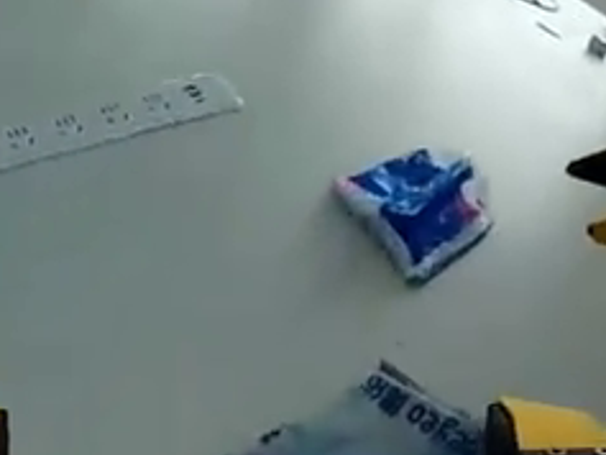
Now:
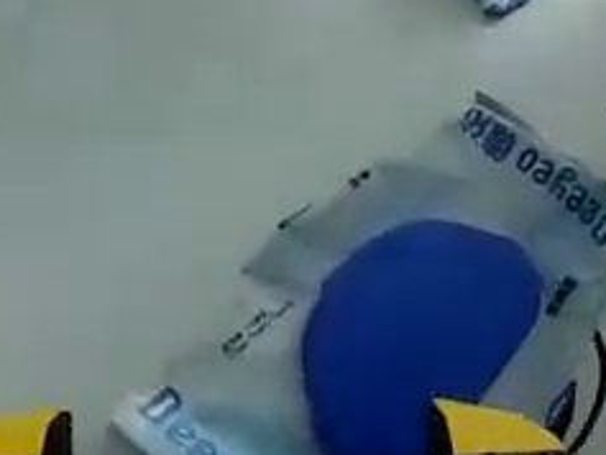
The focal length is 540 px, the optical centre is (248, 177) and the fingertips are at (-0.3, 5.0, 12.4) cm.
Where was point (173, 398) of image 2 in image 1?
out of view
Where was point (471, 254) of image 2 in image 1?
out of view
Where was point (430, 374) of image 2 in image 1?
out of view
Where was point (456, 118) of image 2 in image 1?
[359, 384]
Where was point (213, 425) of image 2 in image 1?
out of view
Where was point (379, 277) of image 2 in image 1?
out of view
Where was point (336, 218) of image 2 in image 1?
out of view
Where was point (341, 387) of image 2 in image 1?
out of view
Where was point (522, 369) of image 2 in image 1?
out of view
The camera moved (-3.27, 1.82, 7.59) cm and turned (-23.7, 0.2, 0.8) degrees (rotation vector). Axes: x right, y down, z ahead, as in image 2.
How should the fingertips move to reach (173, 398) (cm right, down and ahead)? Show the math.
In image 1: out of view, so can't triangulate
Depth ≈ 16.0 cm
Right of the camera ≈ -2.4 cm
Down from the camera ≈ 7.0 cm
From the fingertips = (right, down, depth) - fingertips = (-2.4, 7.0, 16.0) - (-0.3, 5.0, 12.4) = (-2.1, 2.0, 3.6) cm
Would the fingertips close on that exact spot? no
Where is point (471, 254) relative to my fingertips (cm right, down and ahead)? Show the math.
In image 1: out of view, so can't triangulate
Depth ≈ 19.7 cm
Right of the camera ≈ 8.7 cm
Down from the camera ≈ 3.0 cm
From the fingertips = (right, down, depth) - fingertips = (8.7, 3.0, 19.7) - (-0.3, 5.0, 12.4) = (9.0, -2.0, 7.3) cm
Would the fingertips close on that exact spot? no
